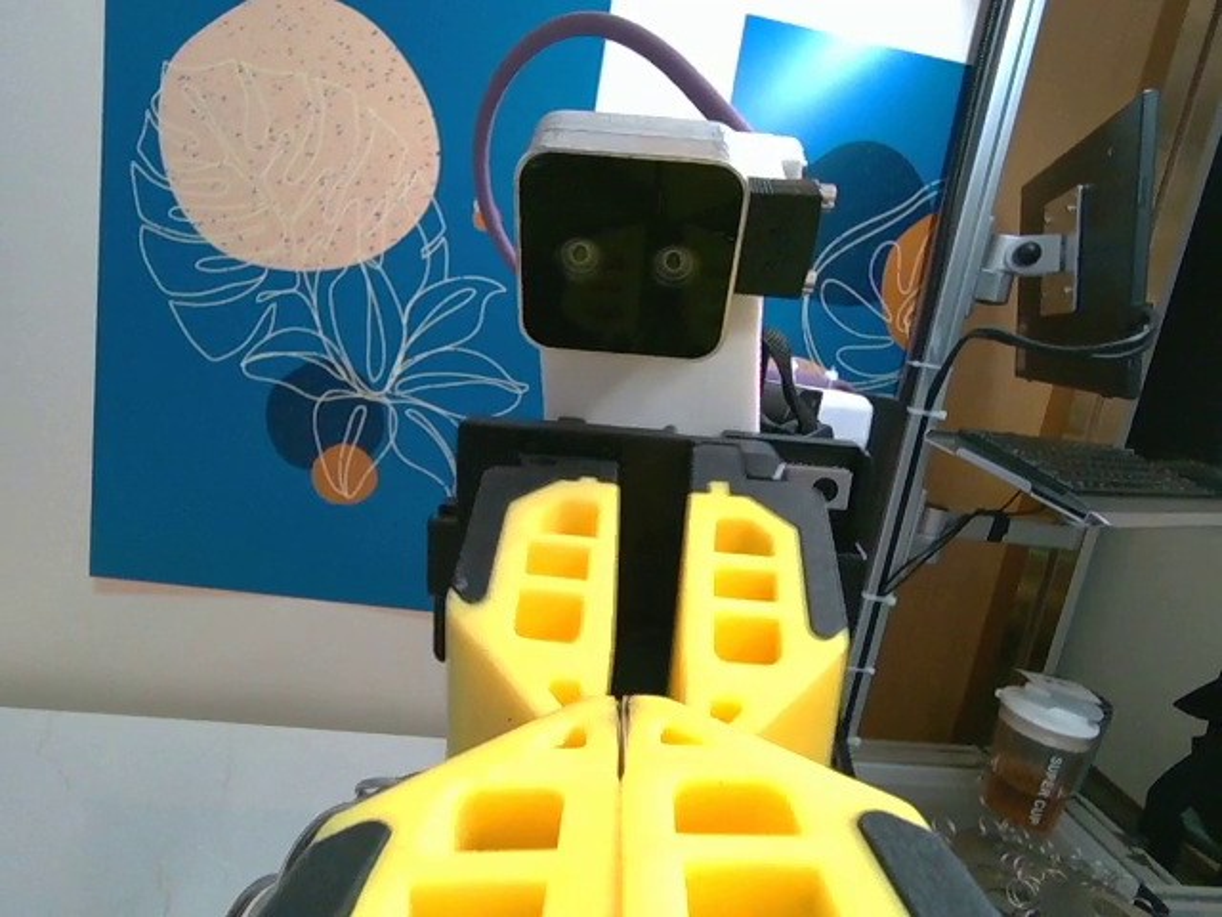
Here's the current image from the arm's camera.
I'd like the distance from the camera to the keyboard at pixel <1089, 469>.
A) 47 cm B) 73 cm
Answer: B)
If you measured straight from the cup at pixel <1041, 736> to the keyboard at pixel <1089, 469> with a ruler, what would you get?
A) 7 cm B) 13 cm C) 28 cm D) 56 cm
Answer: C)
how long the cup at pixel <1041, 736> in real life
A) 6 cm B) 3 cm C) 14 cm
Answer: C)
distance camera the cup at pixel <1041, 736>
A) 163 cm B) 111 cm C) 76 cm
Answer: C)
